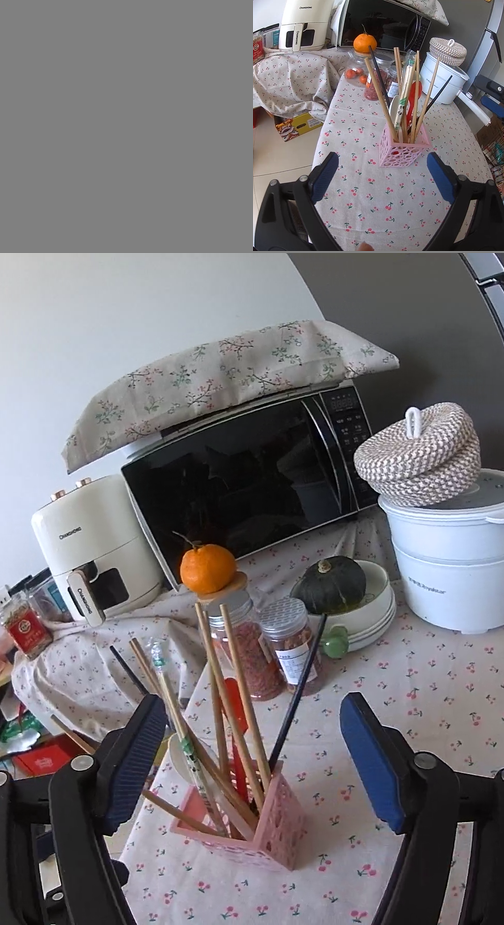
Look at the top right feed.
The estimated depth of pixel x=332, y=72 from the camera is eighteen inches.
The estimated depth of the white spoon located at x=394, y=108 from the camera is eight inches.
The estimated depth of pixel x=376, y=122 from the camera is thirteen inches.
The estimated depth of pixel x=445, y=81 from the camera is sixteen inches.
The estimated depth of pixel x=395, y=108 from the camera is eight inches.
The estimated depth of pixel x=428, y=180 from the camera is ten inches.
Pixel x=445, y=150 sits thirteen inches from the camera.
